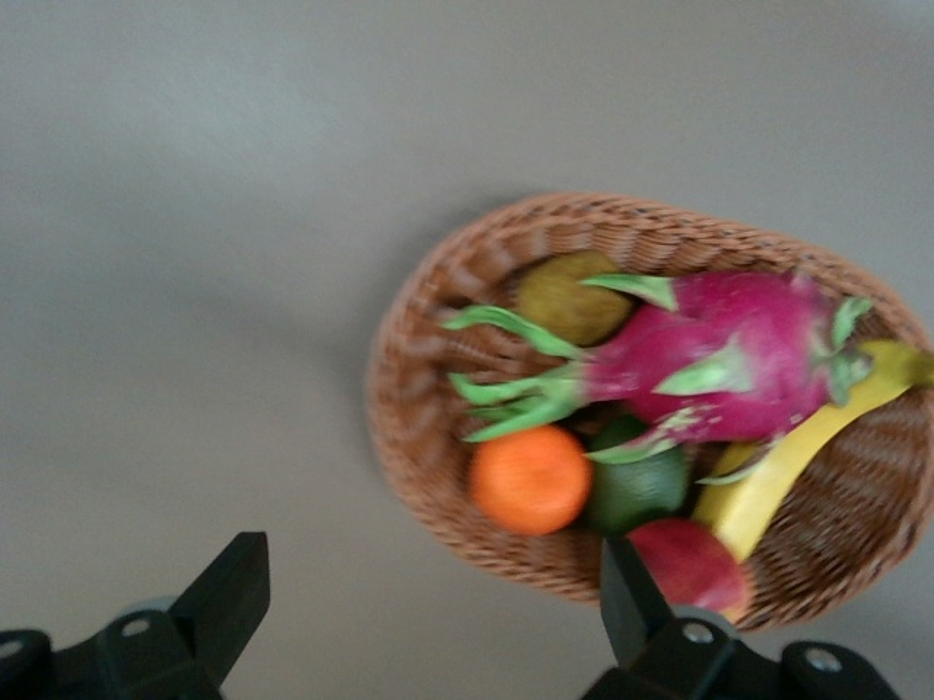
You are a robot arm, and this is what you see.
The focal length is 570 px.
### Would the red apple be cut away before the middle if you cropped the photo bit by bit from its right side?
Yes.

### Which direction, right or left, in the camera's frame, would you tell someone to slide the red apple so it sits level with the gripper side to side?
Left.

